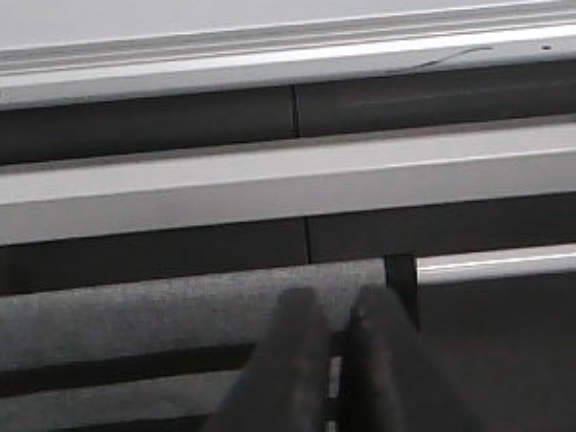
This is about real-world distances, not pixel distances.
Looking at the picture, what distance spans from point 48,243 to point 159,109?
68 mm

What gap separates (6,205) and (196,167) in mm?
61

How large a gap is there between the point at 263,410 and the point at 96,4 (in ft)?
0.68

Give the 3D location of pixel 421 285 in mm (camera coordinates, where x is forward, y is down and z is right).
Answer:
(361, 26, 51)

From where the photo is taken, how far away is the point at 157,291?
35.1 centimetres

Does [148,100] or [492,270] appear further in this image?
[492,270]

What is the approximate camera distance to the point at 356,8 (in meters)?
0.27

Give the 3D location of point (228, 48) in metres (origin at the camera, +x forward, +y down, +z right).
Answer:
(0.281, -0.050, -0.018)

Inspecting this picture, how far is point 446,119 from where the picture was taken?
12.19 inches

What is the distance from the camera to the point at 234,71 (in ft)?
0.93

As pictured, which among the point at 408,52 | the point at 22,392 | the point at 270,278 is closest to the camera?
the point at 408,52

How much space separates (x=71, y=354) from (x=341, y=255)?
10.8cm

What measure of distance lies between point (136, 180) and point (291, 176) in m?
0.05

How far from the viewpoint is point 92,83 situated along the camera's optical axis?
28.2cm

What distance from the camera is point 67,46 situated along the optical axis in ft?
0.91

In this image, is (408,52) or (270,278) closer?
(408,52)

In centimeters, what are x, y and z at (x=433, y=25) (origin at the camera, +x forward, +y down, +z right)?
(27.7, -5.7, 4.4)

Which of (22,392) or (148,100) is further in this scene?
(22,392)

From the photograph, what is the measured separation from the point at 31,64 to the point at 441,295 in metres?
0.17

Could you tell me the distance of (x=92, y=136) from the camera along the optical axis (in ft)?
1.02

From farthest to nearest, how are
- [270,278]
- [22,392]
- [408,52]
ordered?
[22,392], [270,278], [408,52]

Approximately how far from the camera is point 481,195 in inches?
12.59

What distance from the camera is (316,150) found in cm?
31.3
